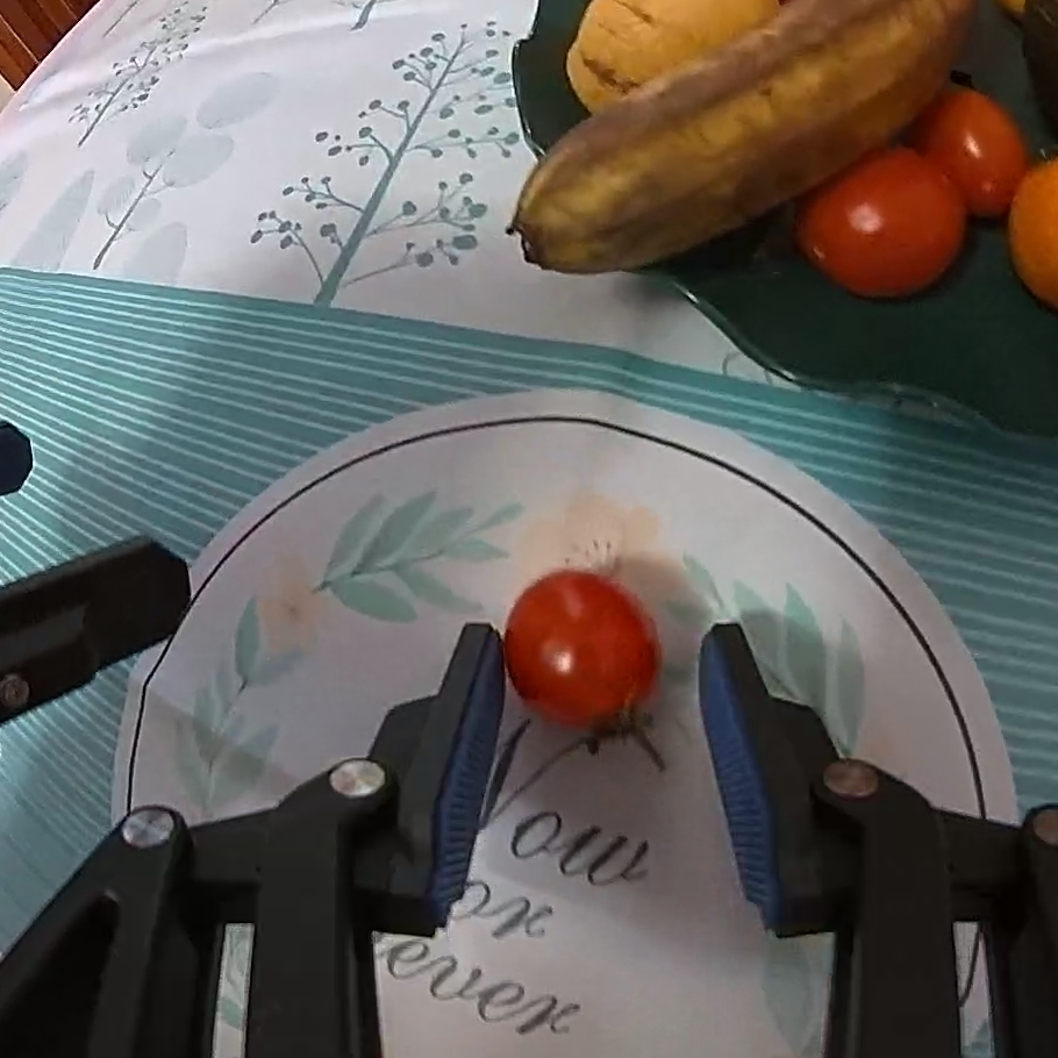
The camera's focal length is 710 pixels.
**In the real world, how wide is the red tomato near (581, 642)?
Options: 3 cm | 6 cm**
3 cm

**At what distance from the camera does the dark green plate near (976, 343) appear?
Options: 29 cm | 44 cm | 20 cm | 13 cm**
13 cm

